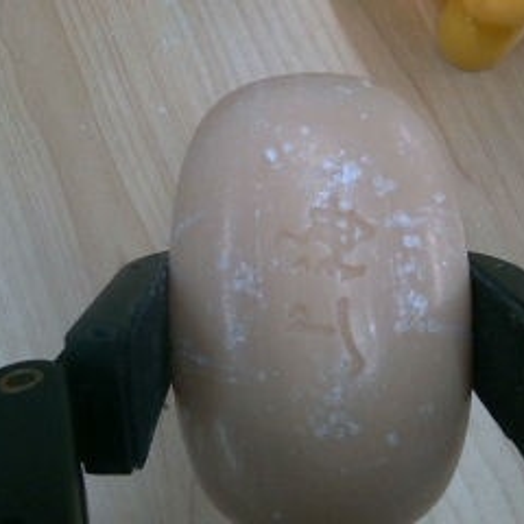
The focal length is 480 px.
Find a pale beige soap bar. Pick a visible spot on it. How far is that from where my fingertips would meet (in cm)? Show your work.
Where the fingertips would meet: at (316, 289), depth ≈ 11.2 cm
Pale beige soap bar: at (322, 356), depth ≈ 7.5 cm
Forward = object depth - fingertip depth = 7.5 - 11.2 = -3.7 cm
Right of the fingertips ≈ -0.2 cm
Down from the fingertips ≈ 0.9 cm
Total distance = √(forward² + right² + down²) = √((-3.7)² + (-0.2)² + 0.9²) = 3.8 cm
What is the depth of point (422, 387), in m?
0.08
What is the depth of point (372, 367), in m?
0.08
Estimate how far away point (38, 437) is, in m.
0.06
